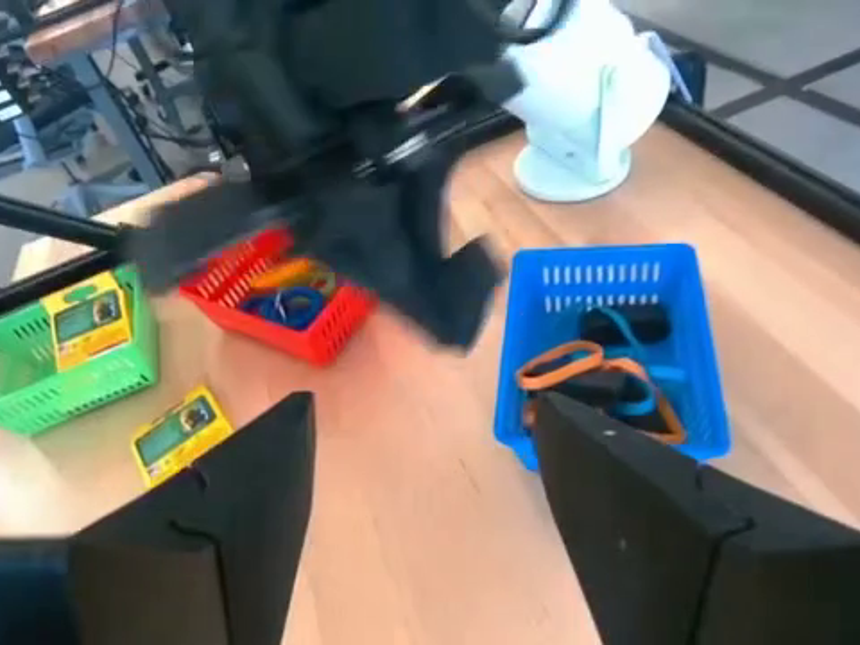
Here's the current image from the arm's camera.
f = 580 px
Determine whether the small blue plastic tray seen at (568, 280) is within 13 cm of the end-effector fingertips. (Y/N)
Answer:
N
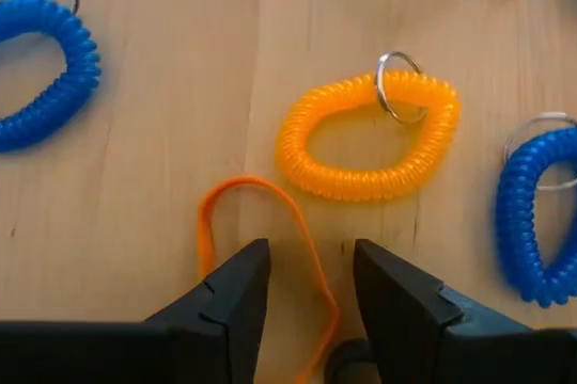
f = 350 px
Determine whether the coil seen at (8, 19) is within 5 cm of the end-effector fingertips. (Y/N)
Answer:
N
